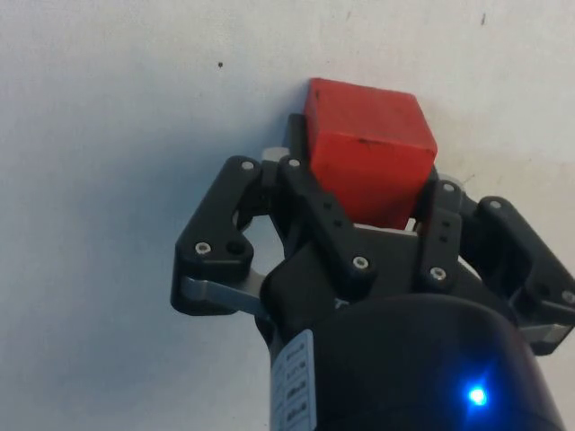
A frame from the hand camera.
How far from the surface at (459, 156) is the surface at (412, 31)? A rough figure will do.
0.07m

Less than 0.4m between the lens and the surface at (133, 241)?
Yes

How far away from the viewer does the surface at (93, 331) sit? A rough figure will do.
0.35m

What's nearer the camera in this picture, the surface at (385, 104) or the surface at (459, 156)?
The surface at (385, 104)

